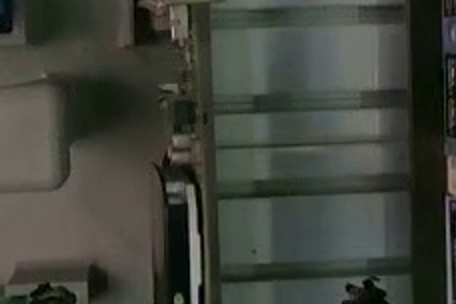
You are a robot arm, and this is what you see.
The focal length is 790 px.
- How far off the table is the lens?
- Roughly 36.5cm
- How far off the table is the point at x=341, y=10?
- Roughly 0.0cm
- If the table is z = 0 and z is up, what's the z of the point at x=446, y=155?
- Roughly 1.7cm
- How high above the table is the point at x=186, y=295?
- Roughly 8.0cm
